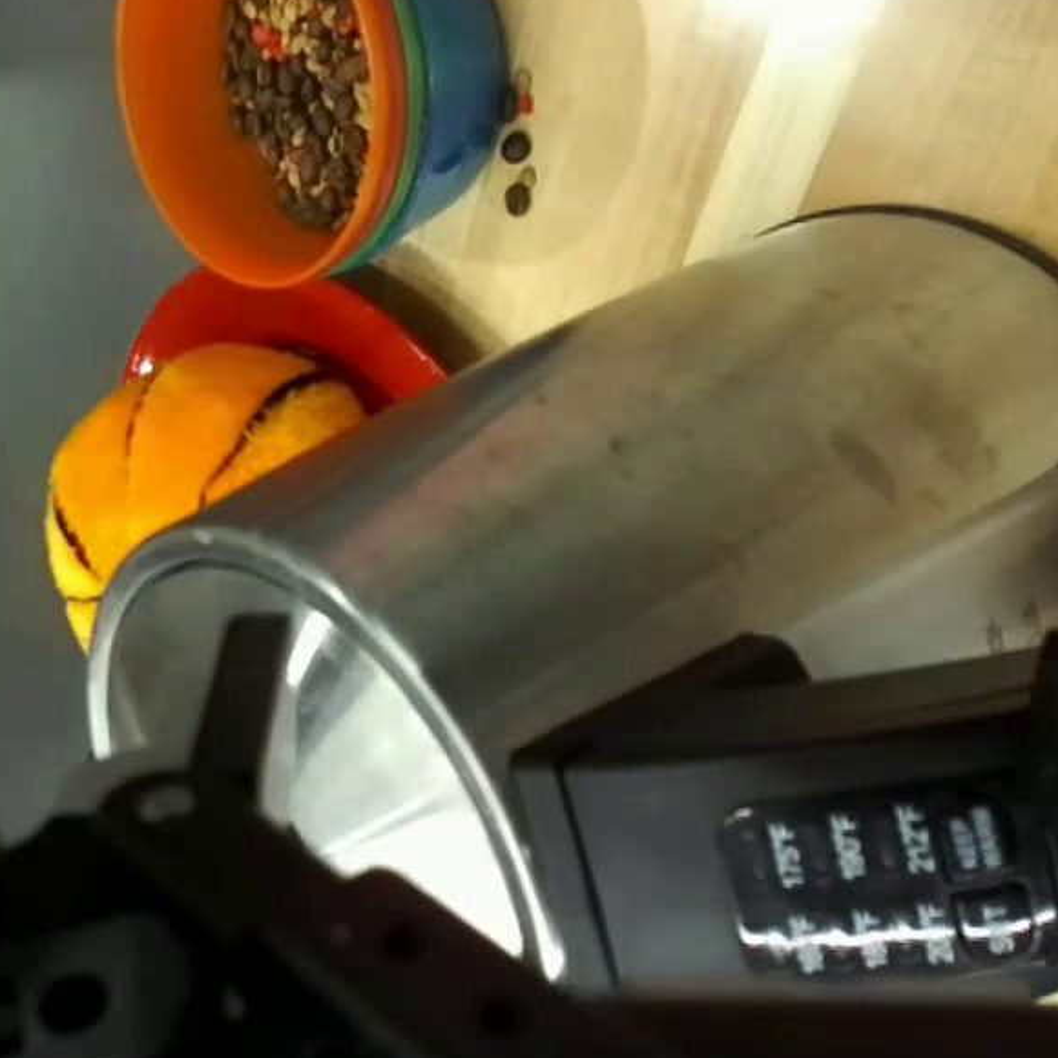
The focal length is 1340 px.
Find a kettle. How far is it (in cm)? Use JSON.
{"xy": [674, 577], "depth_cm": 21.4}
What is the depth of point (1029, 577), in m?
0.249
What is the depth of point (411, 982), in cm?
8.9
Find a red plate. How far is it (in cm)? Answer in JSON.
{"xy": [316, 321], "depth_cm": 48.3}
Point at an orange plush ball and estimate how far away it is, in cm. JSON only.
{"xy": [236, 407], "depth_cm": 45.6}
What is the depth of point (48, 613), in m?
3.161
